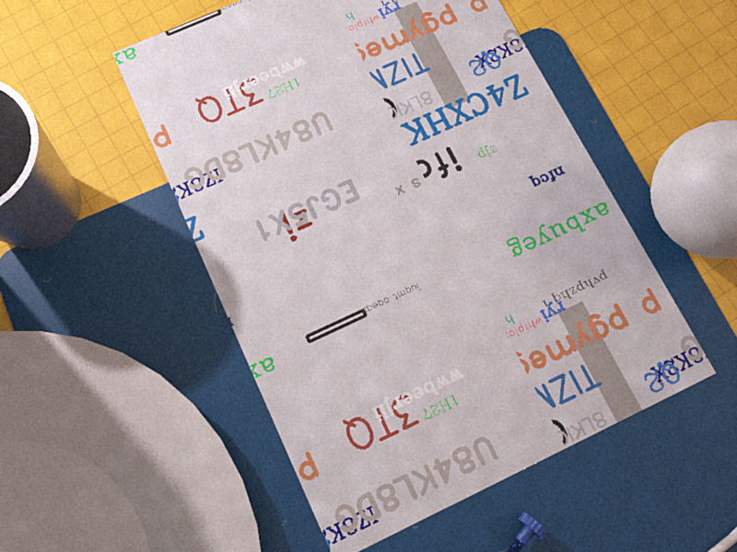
I'd like the distance from the camera to the spot at pixel [216, 294]. Tell me briefly.
Somewhere near 15.6 inches.
The spot at pixel [205, 201] — depth? Tell me briefly.
16.1 inches from the camera.
What is the depth value of the spot at pixel [685, 455]? Tell me briefly.
About 14.9 inches from the camera.
Which one is more in the foreground, the spot at pixel [8, 223] or the spot at pixel [421, 85]? Tell me briefly.
The spot at pixel [8, 223].
